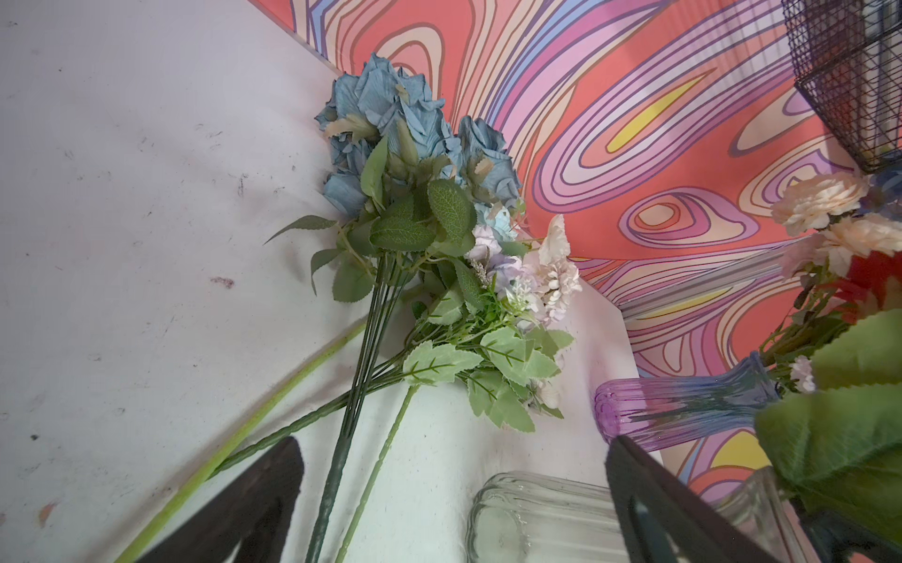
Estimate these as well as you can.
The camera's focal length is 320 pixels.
### distance from fingertips to the stem at (374,474) in meters? Return JSON.
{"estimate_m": 0.173}

